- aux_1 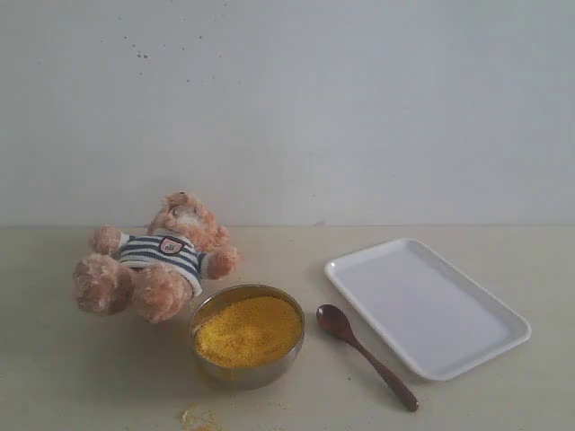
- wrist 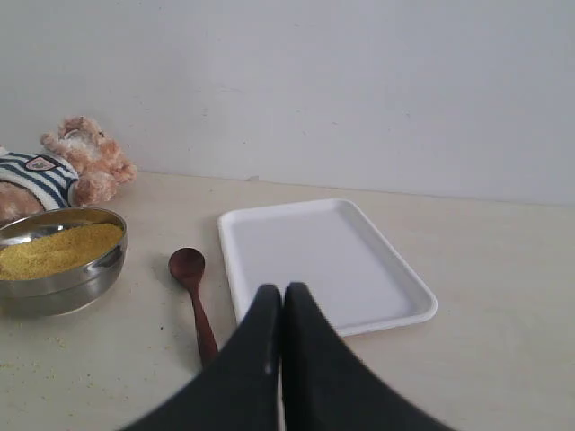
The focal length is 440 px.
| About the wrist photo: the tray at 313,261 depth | 53 cm |
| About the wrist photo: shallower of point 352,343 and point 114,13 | point 352,343 |
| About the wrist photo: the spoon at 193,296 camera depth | 46 cm |
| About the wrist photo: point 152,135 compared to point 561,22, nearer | point 561,22 |
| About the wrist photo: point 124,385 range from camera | 37 cm |
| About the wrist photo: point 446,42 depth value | 58 cm |
